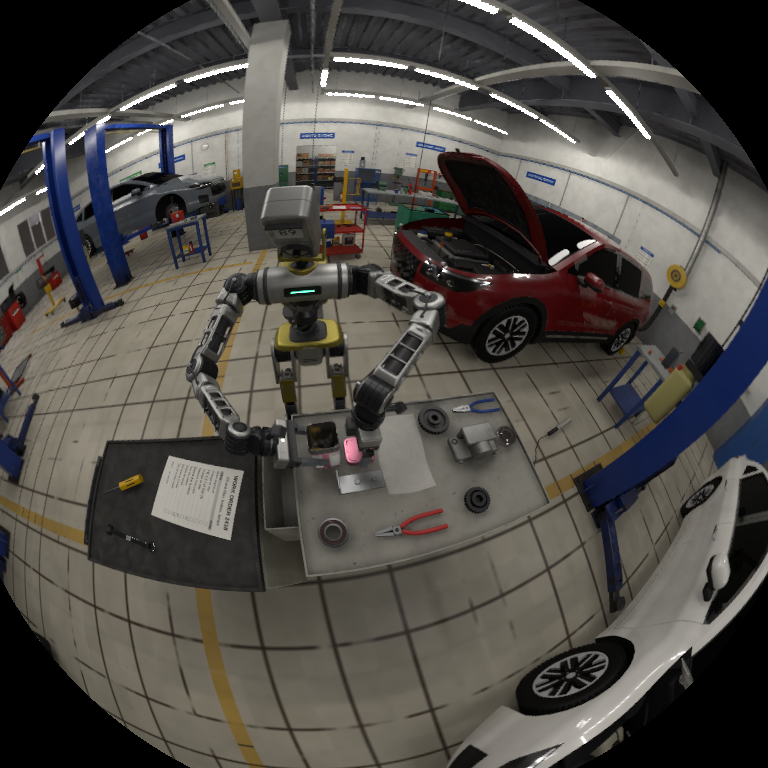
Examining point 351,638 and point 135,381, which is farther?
point 135,381

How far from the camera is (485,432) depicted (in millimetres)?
686

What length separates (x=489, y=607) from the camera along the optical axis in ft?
3.427

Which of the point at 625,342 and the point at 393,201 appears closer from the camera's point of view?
the point at 625,342

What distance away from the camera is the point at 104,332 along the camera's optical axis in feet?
6.996

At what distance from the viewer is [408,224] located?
276.6 centimetres

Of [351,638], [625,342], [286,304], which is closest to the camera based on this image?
[286,304]

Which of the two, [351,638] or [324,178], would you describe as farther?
[324,178]

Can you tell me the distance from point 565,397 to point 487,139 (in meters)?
10.786

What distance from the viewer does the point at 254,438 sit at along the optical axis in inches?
19.85

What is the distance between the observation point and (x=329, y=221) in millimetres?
2534

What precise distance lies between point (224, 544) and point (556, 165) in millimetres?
10210

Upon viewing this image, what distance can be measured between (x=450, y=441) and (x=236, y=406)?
1.708m

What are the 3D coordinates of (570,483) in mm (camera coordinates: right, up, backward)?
(1535, -819, -1638)

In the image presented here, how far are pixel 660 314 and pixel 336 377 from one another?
7069mm

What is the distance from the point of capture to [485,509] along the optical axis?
23.28 inches

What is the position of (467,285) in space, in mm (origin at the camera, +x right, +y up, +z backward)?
(637, 751, -1810)

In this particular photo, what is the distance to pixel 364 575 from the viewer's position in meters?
1.164

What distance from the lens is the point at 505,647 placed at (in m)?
0.842

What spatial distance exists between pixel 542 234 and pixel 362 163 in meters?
8.325

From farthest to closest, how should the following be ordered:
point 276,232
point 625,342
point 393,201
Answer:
point 393,201 > point 625,342 > point 276,232

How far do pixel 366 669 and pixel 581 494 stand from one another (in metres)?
1.977

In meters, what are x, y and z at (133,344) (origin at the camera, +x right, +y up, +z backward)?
(-3.021, 0.476, -2.057)
